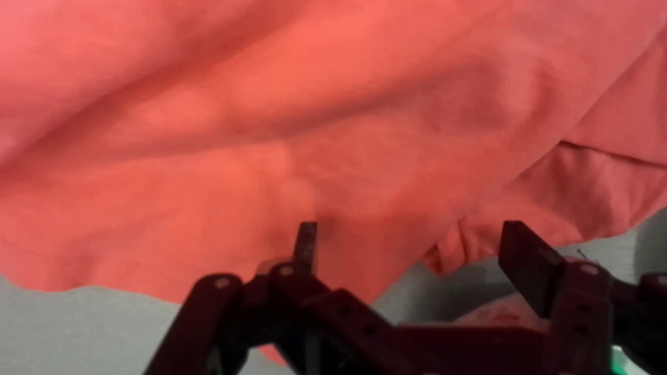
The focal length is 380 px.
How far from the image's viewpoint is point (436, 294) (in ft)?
0.667

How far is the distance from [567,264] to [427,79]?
0.076 m

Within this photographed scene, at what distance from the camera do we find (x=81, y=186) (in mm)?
166

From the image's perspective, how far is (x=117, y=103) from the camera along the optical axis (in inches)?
5.12

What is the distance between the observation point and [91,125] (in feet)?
0.448

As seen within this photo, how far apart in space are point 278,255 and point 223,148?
0.057 m

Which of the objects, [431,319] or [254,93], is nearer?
[254,93]

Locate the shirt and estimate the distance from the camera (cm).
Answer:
[223, 166], 16.5 cm

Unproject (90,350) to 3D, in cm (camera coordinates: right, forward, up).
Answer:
(-13.6, 21.3, -8.9)

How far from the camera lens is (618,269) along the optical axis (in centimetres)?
20.1

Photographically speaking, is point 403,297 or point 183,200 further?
point 403,297

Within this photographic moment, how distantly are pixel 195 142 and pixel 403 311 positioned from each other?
0.138 metres

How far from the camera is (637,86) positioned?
156mm

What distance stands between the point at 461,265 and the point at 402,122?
8.4 cm

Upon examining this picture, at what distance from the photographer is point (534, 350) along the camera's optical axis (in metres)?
0.087

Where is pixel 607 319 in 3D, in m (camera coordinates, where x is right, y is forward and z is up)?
(0.063, 0.089, -0.030)

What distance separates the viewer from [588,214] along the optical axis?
0.568 feet

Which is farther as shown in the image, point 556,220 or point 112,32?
point 556,220
